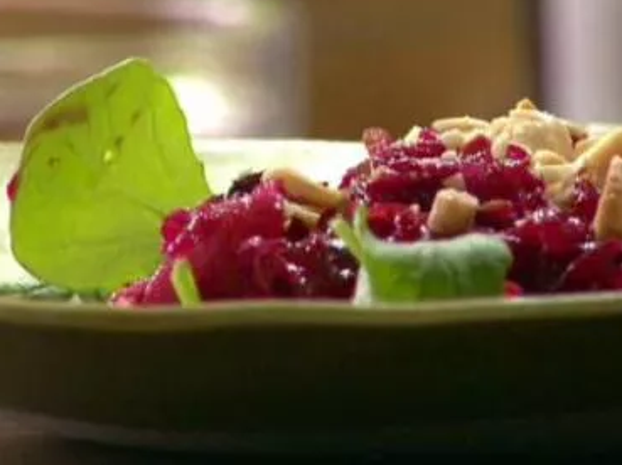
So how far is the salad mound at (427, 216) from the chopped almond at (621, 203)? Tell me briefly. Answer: ~2.8 centimeters
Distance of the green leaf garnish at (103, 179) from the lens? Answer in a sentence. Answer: The green leaf garnish at (103, 179) sits about 42.5 centimeters away.
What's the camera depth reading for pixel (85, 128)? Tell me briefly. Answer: Estimated at 41.4 centimeters.
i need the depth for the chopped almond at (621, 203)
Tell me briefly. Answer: Maybe 38.3 centimeters.
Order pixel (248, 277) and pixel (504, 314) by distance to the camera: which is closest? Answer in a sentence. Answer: Pixel (504, 314) is closer.
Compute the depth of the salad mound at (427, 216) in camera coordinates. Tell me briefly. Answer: 38.8 centimeters from the camera.
